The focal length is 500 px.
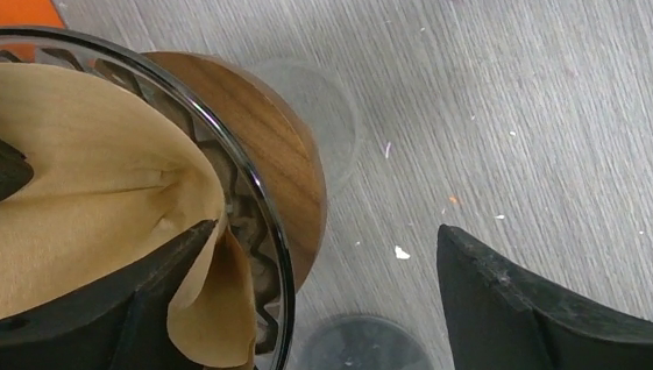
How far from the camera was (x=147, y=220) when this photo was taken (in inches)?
5.50

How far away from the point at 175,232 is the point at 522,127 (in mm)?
210

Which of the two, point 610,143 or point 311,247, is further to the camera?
point 610,143

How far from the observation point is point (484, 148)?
0.936ft

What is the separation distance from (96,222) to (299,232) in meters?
0.058

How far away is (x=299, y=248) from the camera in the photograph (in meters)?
0.157

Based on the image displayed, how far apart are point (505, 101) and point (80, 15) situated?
10.23 inches

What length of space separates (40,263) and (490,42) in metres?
0.235

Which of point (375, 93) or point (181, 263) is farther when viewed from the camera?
point (375, 93)

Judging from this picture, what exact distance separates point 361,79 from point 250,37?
69 millimetres

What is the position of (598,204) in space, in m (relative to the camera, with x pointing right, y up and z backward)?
(0.155, -0.011, -0.282)

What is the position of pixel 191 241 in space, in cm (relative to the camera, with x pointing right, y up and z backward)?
(-3.3, -1.4, -12.5)

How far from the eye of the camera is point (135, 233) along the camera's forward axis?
142 mm

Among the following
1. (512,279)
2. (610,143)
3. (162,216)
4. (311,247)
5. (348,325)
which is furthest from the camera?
(348,325)

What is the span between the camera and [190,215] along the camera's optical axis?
0.445 ft

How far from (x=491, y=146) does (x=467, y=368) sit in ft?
0.624

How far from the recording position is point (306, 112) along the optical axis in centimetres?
29.9

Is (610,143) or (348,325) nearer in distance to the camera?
(610,143)

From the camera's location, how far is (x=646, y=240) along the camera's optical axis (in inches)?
11.10

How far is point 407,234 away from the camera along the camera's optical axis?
0.307 m

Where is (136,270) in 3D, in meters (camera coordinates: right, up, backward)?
(-0.039, -0.018, -0.105)

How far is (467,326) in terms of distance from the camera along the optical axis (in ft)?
0.379

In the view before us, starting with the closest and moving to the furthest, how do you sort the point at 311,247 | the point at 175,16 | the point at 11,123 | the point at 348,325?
the point at 11,123 < the point at 311,247 < the point at 175,16 < the point at 348,325
